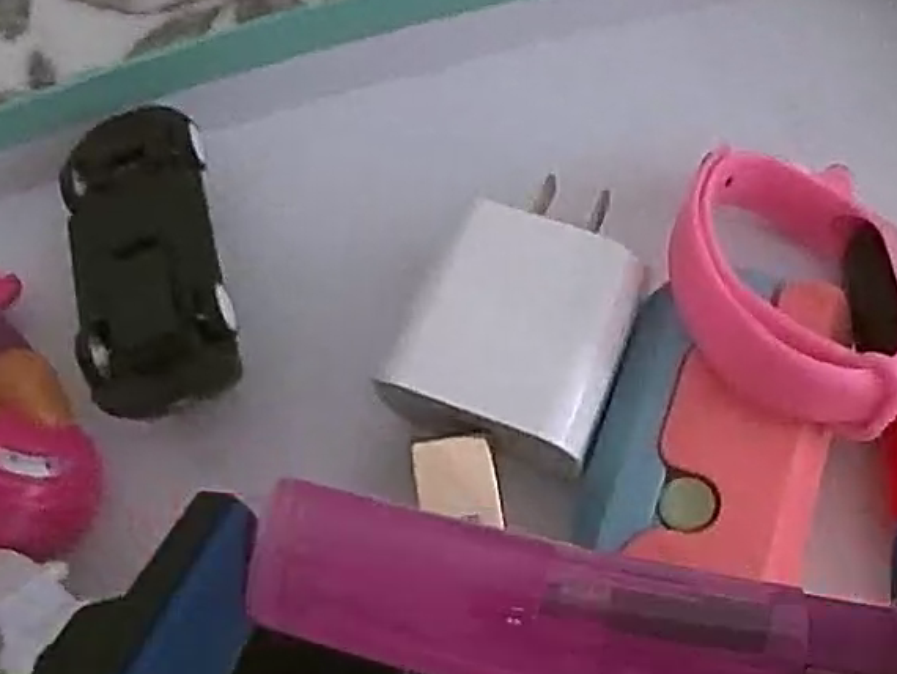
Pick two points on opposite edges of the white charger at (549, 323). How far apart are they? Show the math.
Physical span ≈ 4.0 cm
Opposite edges: (424, 280), (622, 349)
Apparent span = √((622 − 424)² + (349 − 280)²) = 210 px
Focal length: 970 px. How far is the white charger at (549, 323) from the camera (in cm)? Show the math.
Depth = focal length × physical span ÷ apparent span = 970 × 4.0 ÷ 210 = 18.5 cm
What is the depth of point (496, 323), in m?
0.181
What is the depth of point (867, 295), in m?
0.186
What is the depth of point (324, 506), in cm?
11.1
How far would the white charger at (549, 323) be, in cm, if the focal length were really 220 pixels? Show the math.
Depth = focal length × physical span ÷ apparent span = 220 × 4.0 ÷ 210 = 4.2 cm
